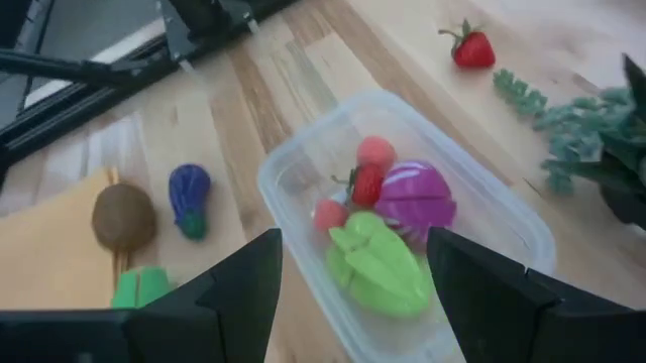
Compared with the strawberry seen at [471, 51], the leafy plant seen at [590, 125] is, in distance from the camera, closer.
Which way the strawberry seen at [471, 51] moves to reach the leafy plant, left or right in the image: right.
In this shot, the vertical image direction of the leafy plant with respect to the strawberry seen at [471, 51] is down.
